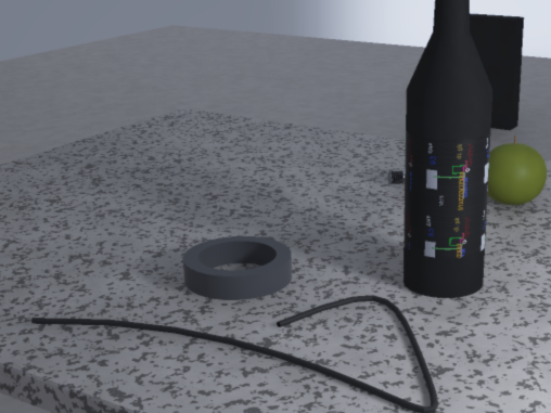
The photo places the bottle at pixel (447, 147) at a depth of 84 cm.
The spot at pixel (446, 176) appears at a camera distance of 85 cm.
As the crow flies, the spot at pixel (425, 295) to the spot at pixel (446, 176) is 12 cm.
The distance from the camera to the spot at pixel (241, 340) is 81 cm.
